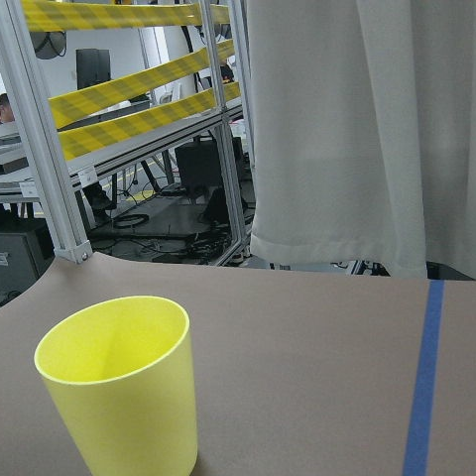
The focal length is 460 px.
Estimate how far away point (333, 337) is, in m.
0.342
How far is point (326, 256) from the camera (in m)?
1.052
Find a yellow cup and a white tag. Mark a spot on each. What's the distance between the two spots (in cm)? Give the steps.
Yellow cup: pixel (113, 364), depth ≈ 27.4 cm
White tag: pixel (86, 174), depth ≈ 149.6 cm
Offset across the image ≈ 38.8 cm
Depth offset = 149.6 - 27.4 = 122.2 cm
Total distance = √(offset across the image² + depth offset²) = √(38.8² + 122.2²) = 128.2 cm
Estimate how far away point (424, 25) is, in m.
0.807
